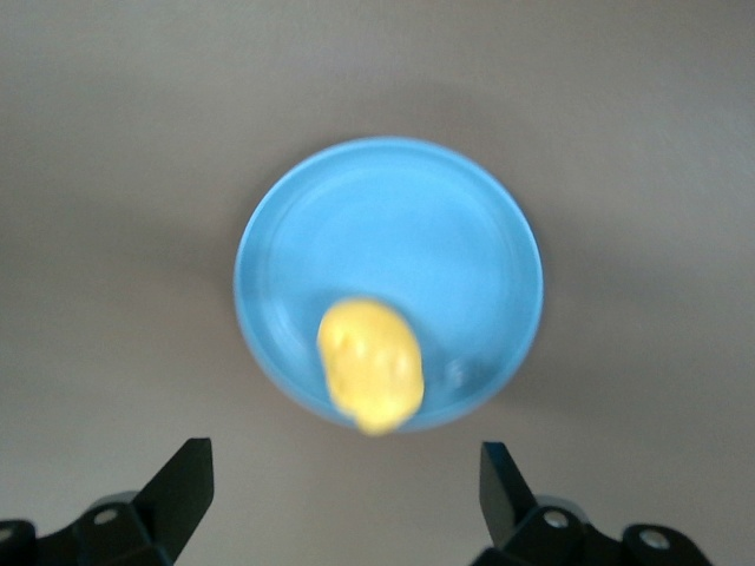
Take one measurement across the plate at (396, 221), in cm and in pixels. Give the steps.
Actual size: about 19.6 cm
Edge pixels: (234, 269), (541, 296)
Apparent size = sqrt((541 - 234)^2 + (296 - 269)^2) = 308 px
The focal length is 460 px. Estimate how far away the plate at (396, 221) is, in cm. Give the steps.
Depth = focal length * actual size / apparent size = 460 * 19.6 / 308 = 29.3 cm
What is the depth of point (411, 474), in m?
0.365
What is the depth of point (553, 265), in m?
0.303
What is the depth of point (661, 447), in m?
0.343
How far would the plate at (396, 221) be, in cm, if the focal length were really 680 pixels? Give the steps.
Depth = focal length * actual size / apparent size = 680 * 19.6 / 308 = 43.3 cm
